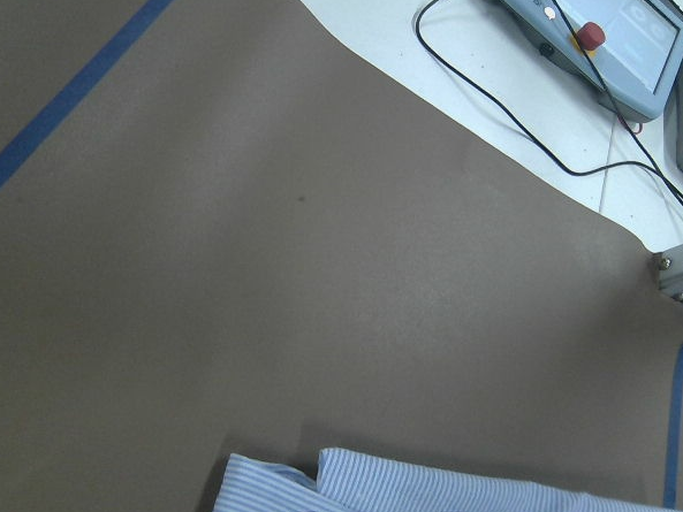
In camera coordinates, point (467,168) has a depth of 345 millimetres.
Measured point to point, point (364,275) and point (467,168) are 112 millimetres apart.
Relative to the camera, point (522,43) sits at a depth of 603 millimetres.
